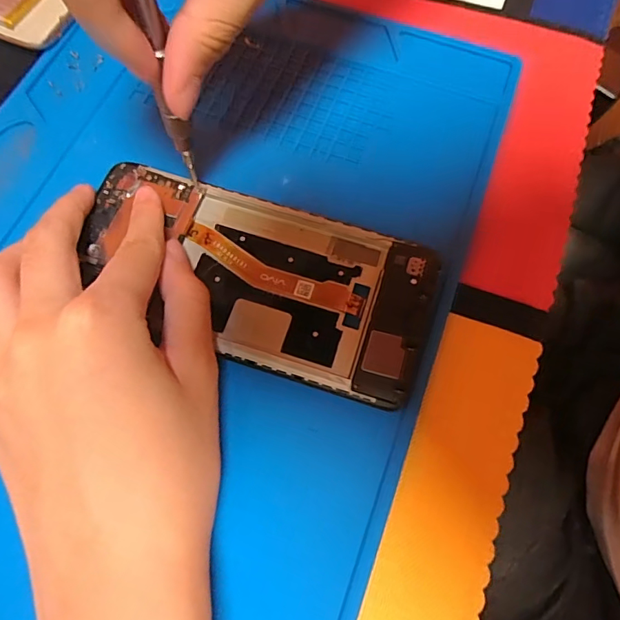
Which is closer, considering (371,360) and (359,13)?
(371,360)

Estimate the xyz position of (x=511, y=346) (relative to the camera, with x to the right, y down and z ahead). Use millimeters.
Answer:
(82, 15, 190)

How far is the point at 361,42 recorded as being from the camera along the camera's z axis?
0.244m

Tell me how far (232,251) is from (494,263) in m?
0.114

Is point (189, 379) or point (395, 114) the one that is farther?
point (395, 114)

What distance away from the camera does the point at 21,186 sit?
0.681 feet

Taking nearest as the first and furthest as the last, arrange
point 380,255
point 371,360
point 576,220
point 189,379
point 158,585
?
point 158,585 < point 189,379 < point 371,360 < point 380,255 < point 576,220

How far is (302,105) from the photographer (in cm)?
23.0

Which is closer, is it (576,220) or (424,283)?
(424,283)

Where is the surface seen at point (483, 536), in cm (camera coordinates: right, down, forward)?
(6.2, 8.2, 16.7)

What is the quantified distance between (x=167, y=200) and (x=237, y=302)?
5.6 cm

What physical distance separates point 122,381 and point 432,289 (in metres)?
0.120

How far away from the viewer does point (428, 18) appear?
25.3 cm

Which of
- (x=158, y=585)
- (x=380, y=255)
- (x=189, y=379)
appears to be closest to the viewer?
(x=158, y=585)

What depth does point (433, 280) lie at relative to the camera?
0.622 feet

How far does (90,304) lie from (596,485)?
1.138 ft

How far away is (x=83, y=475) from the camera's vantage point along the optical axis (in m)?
0.129

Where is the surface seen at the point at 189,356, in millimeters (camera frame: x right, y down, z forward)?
(-40, 15, 155)

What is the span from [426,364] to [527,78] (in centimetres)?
16.5

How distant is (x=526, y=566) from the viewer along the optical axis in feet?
1.038

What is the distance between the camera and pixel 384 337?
0.591 ft

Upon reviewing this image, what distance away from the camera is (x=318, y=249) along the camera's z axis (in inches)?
7.85

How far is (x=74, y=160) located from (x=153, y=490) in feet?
0.528
